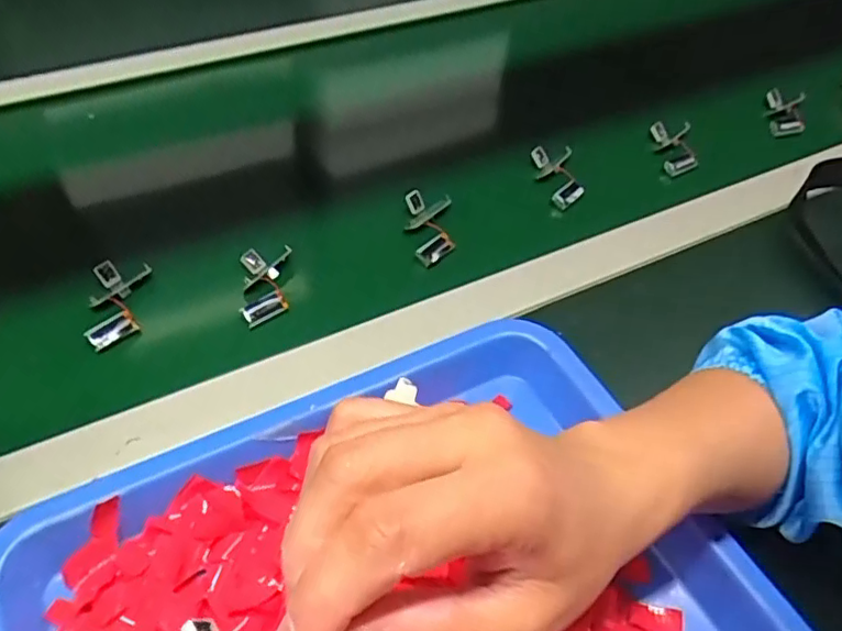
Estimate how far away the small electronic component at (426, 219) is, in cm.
50.8
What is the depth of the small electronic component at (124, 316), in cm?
44.8
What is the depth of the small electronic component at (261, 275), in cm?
46.8
